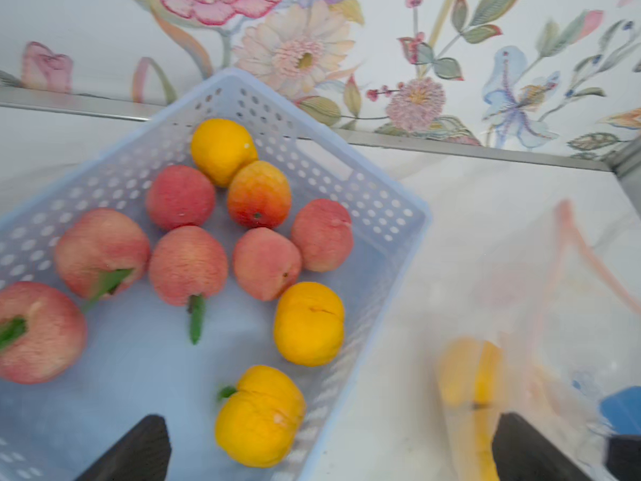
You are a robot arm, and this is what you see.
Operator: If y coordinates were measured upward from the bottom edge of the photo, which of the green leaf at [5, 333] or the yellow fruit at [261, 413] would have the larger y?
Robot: the green leaf
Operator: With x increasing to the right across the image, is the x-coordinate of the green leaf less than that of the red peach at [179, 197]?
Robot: yes
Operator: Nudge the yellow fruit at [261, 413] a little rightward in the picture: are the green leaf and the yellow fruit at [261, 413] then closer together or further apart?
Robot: further apart
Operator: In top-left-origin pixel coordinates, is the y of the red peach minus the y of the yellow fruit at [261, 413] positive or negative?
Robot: negative
